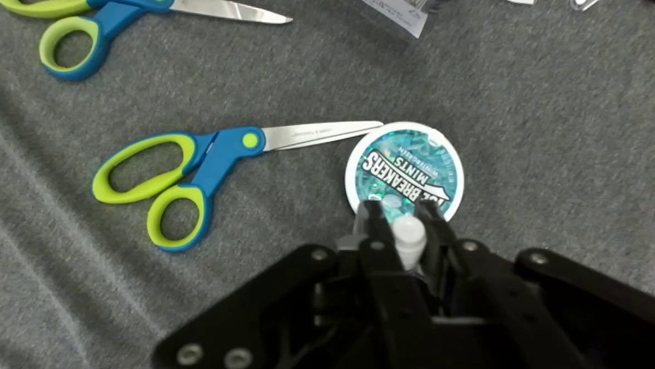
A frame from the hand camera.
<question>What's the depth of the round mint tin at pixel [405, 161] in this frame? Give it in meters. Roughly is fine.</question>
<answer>0.27 m or so.</answer>
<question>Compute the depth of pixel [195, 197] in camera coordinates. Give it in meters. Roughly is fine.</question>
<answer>Looks like 0.28 m.</answer>
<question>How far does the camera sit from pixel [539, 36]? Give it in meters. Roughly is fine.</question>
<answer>The depth is 0.29 m.</answer>
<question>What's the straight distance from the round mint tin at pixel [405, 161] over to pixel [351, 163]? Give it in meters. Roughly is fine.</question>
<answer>Estimated: 0.04 m.</answer>
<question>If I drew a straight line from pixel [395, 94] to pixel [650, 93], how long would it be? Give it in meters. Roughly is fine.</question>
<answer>Just about 0.18 m.</answer>
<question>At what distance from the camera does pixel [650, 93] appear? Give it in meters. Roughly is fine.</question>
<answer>Close to 0.28 m.</answer>
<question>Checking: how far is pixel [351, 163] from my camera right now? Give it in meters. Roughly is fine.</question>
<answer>Pixel [351, 163] sits about 0.27 m away.</answer>
